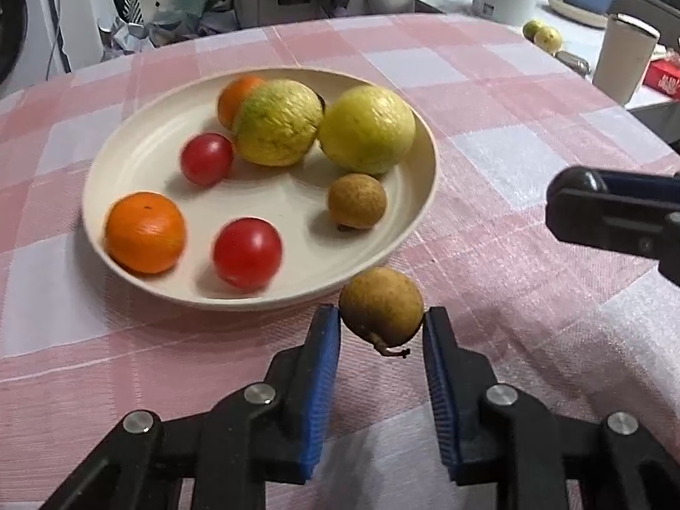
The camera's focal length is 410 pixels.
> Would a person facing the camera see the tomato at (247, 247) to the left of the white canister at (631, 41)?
No
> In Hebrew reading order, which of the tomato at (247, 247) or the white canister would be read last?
The tomato
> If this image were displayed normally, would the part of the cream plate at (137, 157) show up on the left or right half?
Left
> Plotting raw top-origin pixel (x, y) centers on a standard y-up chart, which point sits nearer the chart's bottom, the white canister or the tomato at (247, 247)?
The white canister
